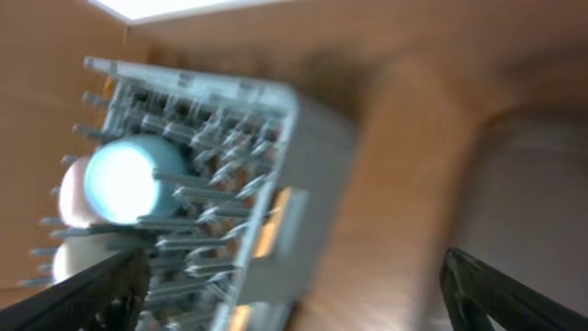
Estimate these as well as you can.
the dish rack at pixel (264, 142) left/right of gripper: left
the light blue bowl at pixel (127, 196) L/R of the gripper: left
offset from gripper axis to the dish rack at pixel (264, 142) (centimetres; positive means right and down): -3.1, 4.4
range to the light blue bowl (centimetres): 33.6
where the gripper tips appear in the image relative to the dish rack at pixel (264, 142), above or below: below
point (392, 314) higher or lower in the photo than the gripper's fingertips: lower
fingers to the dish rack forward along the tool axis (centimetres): 23.6
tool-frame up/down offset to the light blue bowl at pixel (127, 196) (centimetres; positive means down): 10.2
